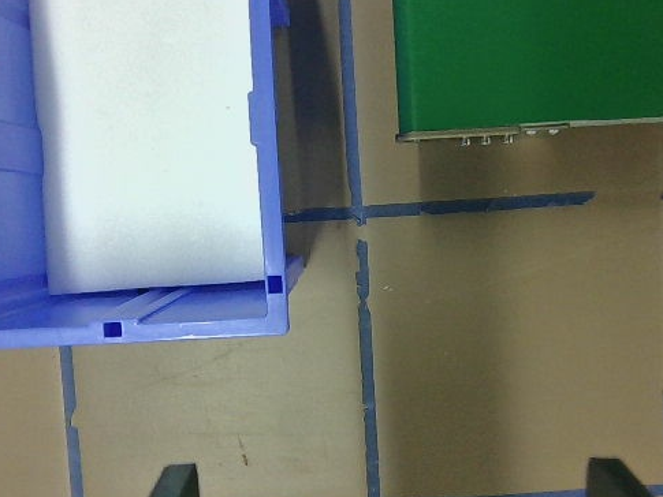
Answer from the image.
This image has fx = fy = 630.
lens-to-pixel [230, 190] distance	458 millimeters.
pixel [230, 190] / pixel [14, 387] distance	244 millimeters.
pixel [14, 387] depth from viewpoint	512 millimeters.
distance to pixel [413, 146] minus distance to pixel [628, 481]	359 millimeters.
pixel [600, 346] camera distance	492 millimeters.
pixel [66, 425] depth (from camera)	513 millimeters.
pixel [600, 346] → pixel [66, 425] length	430 millimeters.
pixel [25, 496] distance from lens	518 millimeters.
